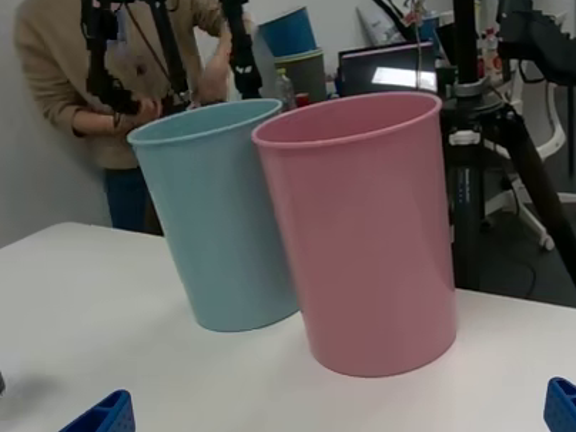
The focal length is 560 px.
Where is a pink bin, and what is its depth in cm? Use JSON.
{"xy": [362, 207], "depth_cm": 43.5}
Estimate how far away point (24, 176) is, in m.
1.486
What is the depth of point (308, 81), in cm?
168.0
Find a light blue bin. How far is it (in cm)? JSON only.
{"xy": [207, 186], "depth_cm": 54.3}
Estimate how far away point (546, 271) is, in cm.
206.9
